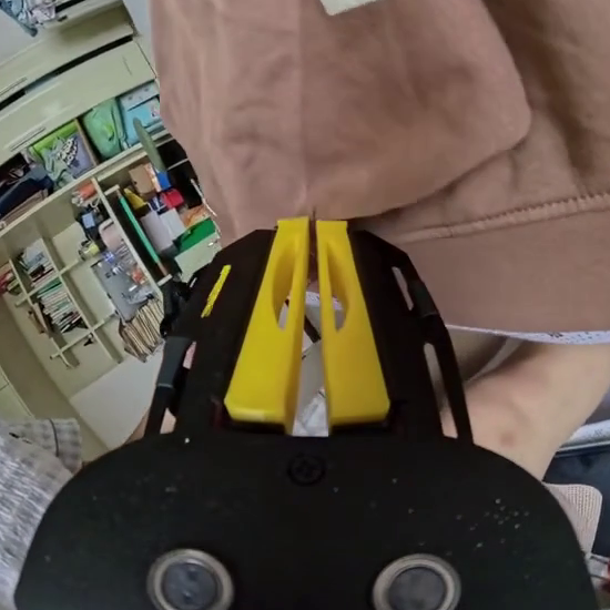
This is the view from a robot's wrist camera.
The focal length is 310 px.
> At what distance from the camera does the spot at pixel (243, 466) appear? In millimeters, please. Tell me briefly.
54 mm.
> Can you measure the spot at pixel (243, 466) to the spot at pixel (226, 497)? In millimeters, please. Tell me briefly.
Best guess: 6 mm.
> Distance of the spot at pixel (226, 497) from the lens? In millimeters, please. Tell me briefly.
Its depth is about 50 mm.
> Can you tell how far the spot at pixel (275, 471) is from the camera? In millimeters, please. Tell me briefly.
The spot at pixel (275, 471) sits about 53 mm away.
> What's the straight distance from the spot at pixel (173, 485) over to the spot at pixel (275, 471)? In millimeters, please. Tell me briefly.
Looks like 19 mm.
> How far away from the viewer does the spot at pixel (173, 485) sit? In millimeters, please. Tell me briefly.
The camera is 51 mm from the spot at pixel (173, 485).
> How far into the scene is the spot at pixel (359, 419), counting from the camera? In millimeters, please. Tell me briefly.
Looks like 67 mm.
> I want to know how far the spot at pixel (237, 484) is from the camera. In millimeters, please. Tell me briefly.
52 mm.
